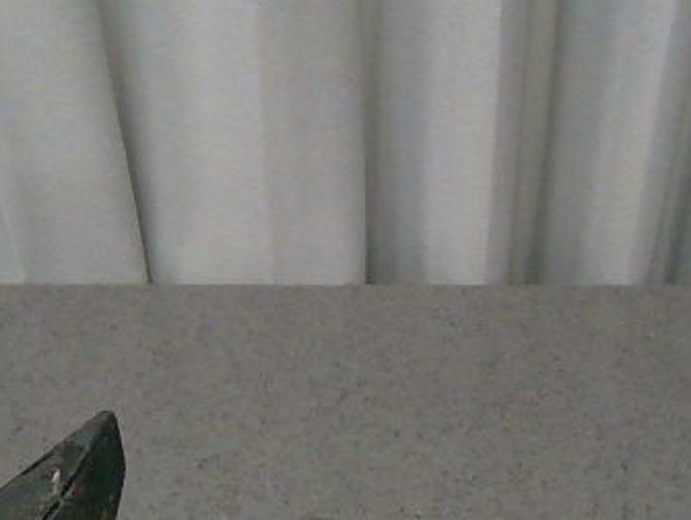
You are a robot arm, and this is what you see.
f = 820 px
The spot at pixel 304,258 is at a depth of 63 cm.
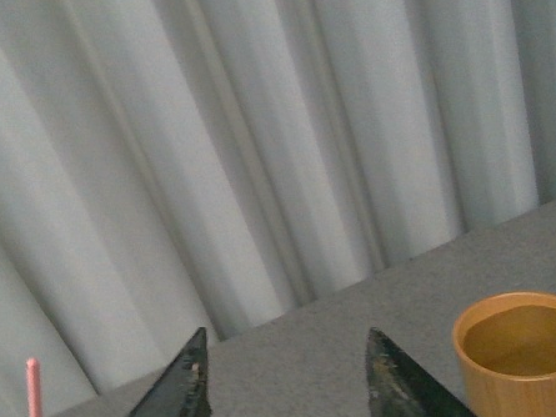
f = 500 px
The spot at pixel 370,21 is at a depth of 58 cm.
